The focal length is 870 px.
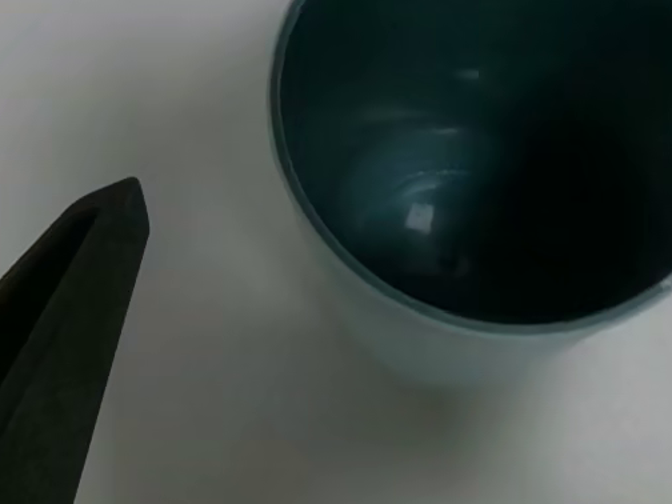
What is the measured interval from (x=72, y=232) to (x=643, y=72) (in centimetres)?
10.8

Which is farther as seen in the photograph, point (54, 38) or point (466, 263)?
point (54, 38)

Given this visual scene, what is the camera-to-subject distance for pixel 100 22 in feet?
0.84

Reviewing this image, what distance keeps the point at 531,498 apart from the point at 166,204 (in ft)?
0.41

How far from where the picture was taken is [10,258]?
0.775 ft

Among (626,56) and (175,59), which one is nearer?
(626,56)

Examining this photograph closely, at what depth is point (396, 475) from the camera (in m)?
0.22

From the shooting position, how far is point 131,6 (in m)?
0.26

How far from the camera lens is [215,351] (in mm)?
228

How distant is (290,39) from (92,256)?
5.8cm

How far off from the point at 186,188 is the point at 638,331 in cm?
12.8

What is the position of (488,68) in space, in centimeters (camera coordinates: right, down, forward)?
(3.4, -4.0, 18.7)

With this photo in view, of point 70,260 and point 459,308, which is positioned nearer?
point 70,260

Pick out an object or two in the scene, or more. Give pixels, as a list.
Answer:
- teal cup [510,110]

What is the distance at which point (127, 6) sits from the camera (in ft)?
0.84

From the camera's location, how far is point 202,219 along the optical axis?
238 millimetres

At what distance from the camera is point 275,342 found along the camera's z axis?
0.751ft

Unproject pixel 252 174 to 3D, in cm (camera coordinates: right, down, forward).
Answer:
(-2.3, -2.2, 24.1)
